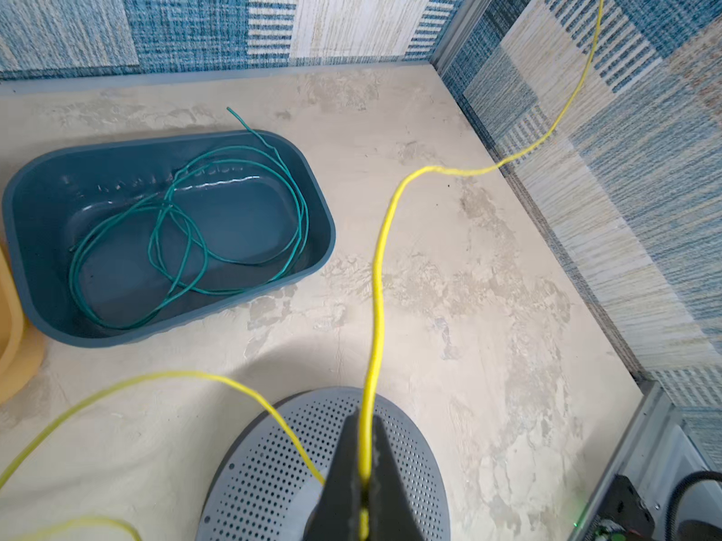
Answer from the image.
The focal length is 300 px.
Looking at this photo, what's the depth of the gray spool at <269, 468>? around 236 mm
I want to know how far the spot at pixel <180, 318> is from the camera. around 244 mm
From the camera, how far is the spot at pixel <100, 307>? around 278 mm
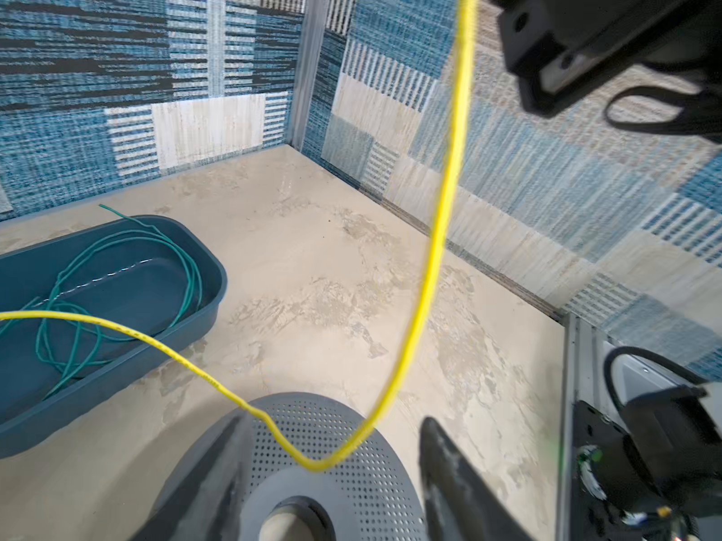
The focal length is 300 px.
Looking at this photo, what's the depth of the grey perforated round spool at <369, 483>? around 248 mm
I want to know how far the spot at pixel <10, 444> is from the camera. around 209 mm
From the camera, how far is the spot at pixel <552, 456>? around 408 mm
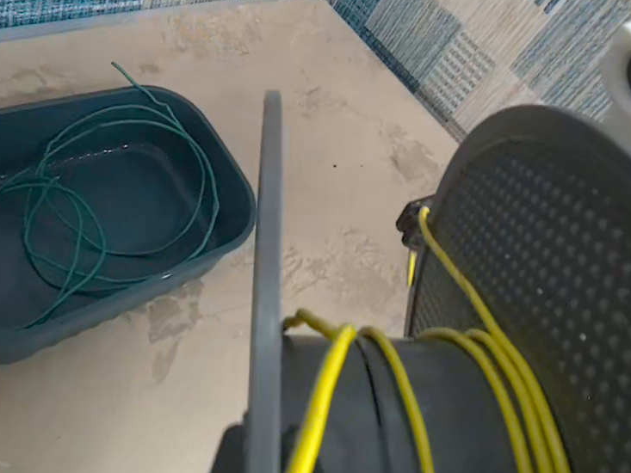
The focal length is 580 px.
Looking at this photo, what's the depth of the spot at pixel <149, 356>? around 442 mm
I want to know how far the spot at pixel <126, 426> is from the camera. around 410 mm
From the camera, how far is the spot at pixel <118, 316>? around 445 mm
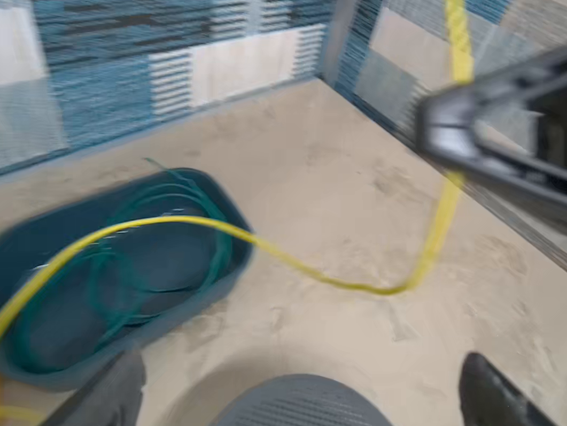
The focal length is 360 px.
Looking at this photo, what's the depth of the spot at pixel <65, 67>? around 477 mm
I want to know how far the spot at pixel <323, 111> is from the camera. around 728 mm
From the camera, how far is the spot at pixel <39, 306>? around 396 mm
